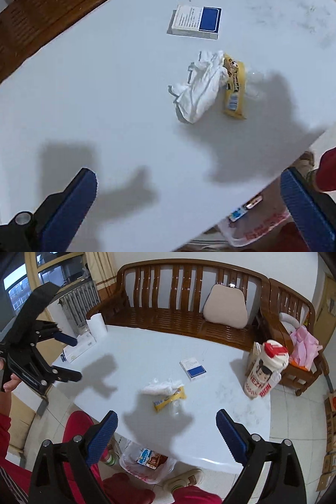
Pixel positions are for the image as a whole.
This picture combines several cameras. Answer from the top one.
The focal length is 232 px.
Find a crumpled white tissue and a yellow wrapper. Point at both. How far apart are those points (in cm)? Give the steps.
Crumpled white tissue: pixel (198, 86), depth ≈ 34.9 cm
Yellow wrapper: pixel (235, 92), depth ≈ 34.0 cm
Difference across the image ≈ 5.5 cm
Depth difference = 34.9 − 34.0 = 0.9 cm
Total distance = √(difference across the image² + depth difference²) = √(5.5² + 0.9²) = 5.6 cm
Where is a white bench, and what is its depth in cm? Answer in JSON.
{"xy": [114, 85], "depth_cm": 39.0}
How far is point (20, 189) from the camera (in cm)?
33.5
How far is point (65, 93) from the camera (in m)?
0.393
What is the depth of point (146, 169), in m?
0.339
